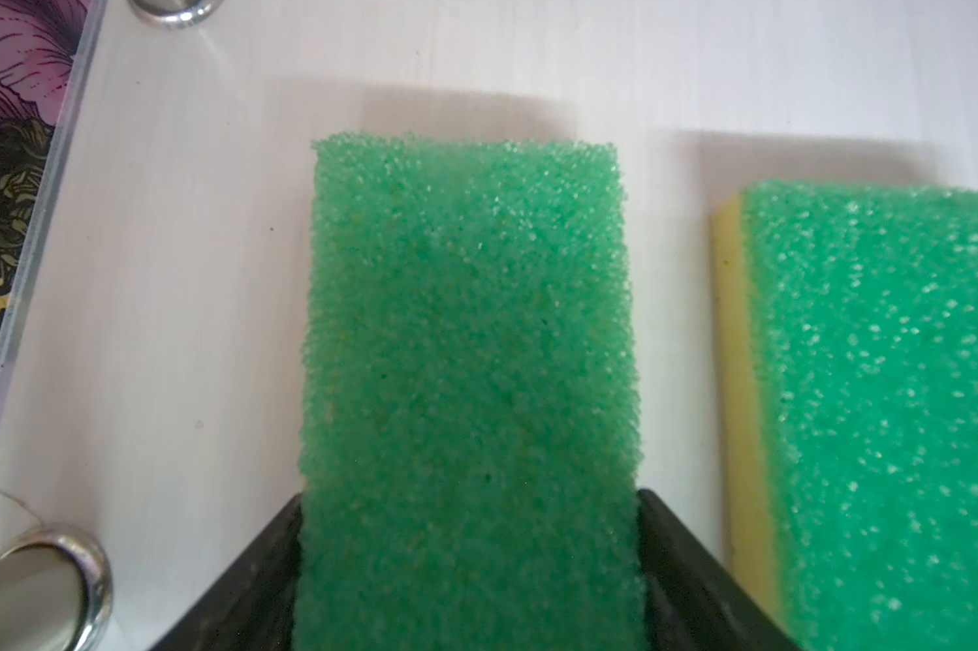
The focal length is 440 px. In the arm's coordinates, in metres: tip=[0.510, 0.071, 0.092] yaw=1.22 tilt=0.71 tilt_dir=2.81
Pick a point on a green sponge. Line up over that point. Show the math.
Green sponge: pixel (488, 262)
Going straight down, the gripper lands at: (472, 507)
Gap right in the picture: about 0.004 m
Gap up in the picture: about 0.049 m
Picture right, in the arm's axes = (cos(yaw), sin(yaw)) = (cos(1.22), sin(1.22)) = (0.344, 0.939)
Picture up, in the arm's axes = (-sin(yaw), cos(yaw)) = (-0.939, 0.344)
Move = gap right * picture right + gap up * picture up = 0.004 * (0.344, 0.939) + 0.049 * (-0.939, 0.344) = (-0.045, 0.021) m
New position = tip + move = (0.510, 0.071) + (-0.045, 0.021) = (0.465, 0.092) m
Distance to move = sqrt((-0.045)^2 + 0.021^2) = 0.050 m
Lined up to begin with (within 0.02 m)? 0.050 >= 0.02, so no
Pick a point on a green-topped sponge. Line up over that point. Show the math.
Green-topped sponge: pixel (924, 534)
Going straight down, the gripper lands at: (472, 507)
Gap right in the picture: about 0.090 m
Gap up in the picture: about 0.000 m
Picture right, in the arm's axes = (cos(yaw), sin(yaw)) = (cos(1.22), sin(1.22)) = (0.344, 0.939)
Picture up, in the arm's axes = (-sin(yaw), cos(yaw)) = (-0.939, 0.344)
Move = gap right * picture right + gap up * picture up = 0.090 * (0.344, 0.939) + 0.000 * (-0.939, 0.344) = (0.031, 0.085) m
New position = tip + move = (0.510, 0.071) + (0.031, 0.085) = (0.541, 0.156) m
Distance to move = sqrt(0.031^2 + 0.085^2) = 0.090 m
Lined up to begin with (within 0.02 m)? 0.090 >= 0.02, so no
